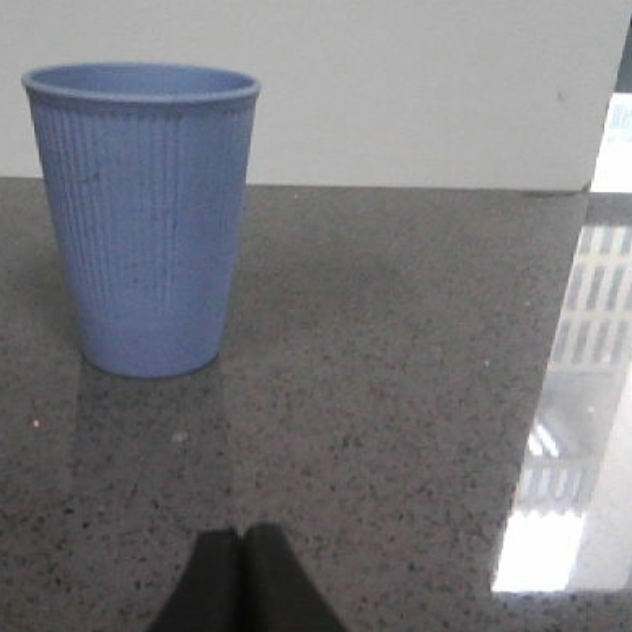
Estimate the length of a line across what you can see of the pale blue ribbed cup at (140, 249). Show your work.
Physical size ≈ 12.1 cm
Opposite edges: (140, 64), (140, 375)
Size in the image = 375 − 64 = 311 px
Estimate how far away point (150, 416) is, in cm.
28.0
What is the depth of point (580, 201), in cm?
53.9
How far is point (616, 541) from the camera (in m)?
0.23
